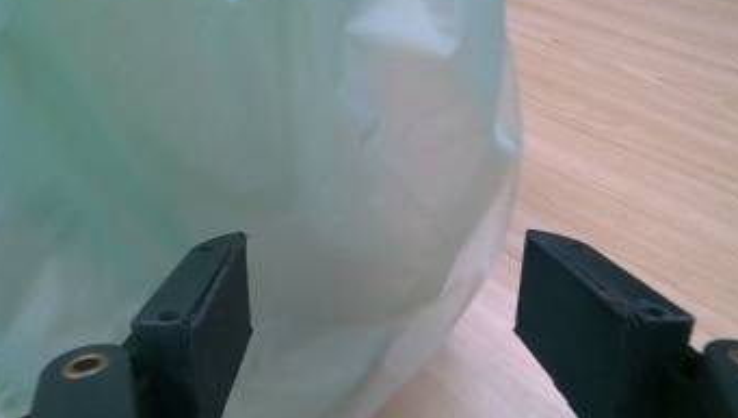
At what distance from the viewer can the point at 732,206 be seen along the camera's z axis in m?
0.237

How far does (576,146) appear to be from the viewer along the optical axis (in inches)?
10.60

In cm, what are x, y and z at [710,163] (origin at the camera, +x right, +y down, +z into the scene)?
(17.9, -2.4, 25.8)

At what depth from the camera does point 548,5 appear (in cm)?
38.9

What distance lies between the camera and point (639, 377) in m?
0.069

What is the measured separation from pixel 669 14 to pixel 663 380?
0.396 metres

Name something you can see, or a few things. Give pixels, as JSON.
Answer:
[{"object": "bag", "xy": [211, 131]}]

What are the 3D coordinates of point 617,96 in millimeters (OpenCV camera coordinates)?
(153, -69, 301)

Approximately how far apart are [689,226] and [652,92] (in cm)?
11.3

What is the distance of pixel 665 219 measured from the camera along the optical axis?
23.1cm

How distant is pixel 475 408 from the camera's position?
6.66 inches

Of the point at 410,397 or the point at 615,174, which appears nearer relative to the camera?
the point at 410,397

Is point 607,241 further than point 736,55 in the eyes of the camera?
No

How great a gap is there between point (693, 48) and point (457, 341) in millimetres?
290

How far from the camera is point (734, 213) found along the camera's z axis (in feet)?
0.767

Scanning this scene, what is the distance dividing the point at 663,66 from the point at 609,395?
1.053 ft

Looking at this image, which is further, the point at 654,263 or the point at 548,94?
the point at 548,94

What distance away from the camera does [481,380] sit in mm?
176
